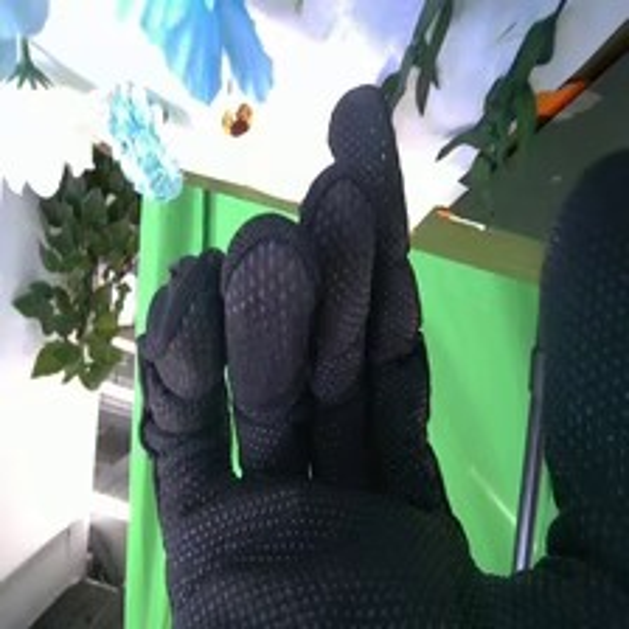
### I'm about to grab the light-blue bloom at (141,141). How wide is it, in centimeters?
2.6

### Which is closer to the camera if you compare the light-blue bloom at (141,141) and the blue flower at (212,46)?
blue flower

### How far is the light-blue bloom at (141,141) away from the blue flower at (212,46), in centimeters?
13.1

